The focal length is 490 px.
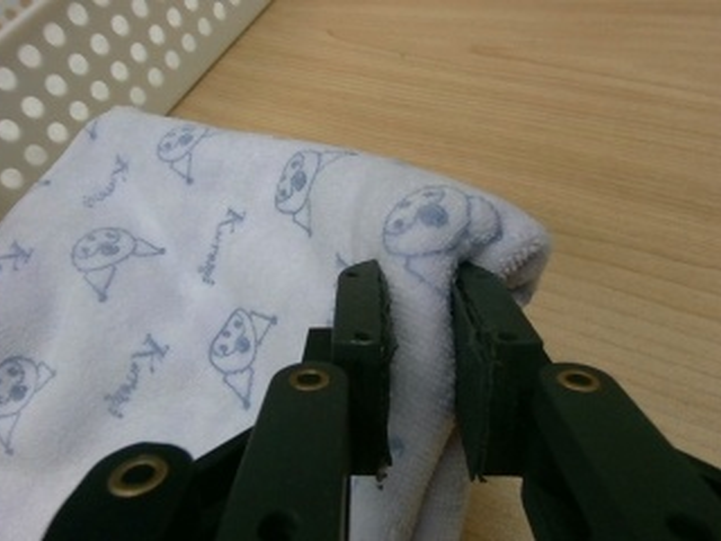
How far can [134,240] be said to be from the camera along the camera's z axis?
6.47 inches

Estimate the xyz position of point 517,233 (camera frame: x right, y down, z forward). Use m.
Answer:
(0.031, -0.007, 0.097)

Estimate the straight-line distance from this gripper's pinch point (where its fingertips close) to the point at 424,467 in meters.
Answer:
0.038

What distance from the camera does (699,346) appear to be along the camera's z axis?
146mm

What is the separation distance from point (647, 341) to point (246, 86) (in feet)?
0.779

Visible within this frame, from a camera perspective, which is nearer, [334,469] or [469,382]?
[334,469]

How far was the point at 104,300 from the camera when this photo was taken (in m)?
0.146

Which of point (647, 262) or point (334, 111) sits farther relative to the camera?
point (334, 111)

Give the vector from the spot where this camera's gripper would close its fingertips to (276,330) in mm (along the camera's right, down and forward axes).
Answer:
(-32, 8, 7)

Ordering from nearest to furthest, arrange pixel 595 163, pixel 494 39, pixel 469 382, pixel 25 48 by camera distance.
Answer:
pixel 469 382 → pixel 595 163 → pixel 25 48 → pixel 494 39

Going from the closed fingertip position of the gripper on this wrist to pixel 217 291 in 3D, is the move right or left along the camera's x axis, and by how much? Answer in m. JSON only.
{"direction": "left", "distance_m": 0.052}

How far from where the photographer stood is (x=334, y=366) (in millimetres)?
72

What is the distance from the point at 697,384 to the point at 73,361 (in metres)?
0.178

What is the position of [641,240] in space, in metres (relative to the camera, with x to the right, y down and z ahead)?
(0.098, -0.011, 0.169)

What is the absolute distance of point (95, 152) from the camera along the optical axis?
0.191 m

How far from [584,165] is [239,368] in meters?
0.152

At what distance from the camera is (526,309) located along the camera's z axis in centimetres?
16.7

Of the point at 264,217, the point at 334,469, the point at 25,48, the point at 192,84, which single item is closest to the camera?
the point at 334,469

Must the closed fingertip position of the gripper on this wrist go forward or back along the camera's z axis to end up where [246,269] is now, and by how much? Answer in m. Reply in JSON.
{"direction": "forward", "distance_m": 0.023}

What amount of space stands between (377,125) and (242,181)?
100 millimetres

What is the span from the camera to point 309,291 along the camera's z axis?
118mm

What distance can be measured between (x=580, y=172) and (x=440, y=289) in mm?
127

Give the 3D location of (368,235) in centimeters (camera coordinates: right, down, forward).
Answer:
(0.2, -0.8, 10.8)

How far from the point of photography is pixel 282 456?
0.180 ft

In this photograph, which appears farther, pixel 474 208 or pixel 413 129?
pixel 413 129

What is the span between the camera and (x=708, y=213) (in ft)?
0.549

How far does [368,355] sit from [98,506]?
1.51 inches
